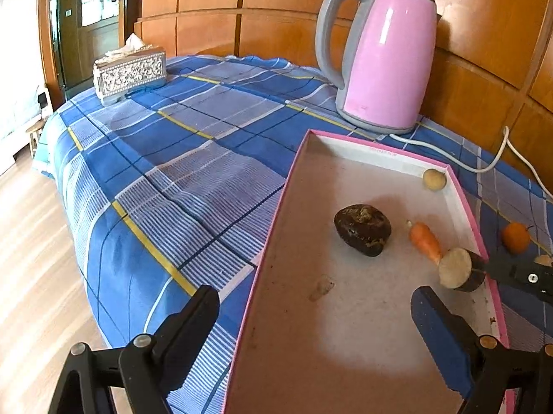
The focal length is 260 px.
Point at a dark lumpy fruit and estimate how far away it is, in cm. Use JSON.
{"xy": [362, 230], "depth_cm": 20.0}
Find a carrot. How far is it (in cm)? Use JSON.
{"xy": [425, 241], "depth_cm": 21.4}
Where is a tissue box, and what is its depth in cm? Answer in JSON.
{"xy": [129, 71], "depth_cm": 36.9}
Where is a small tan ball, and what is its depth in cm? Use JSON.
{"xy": [434, 179], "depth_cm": 28.8}
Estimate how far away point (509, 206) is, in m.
0.32
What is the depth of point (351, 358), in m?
0.15
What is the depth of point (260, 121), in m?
0.36
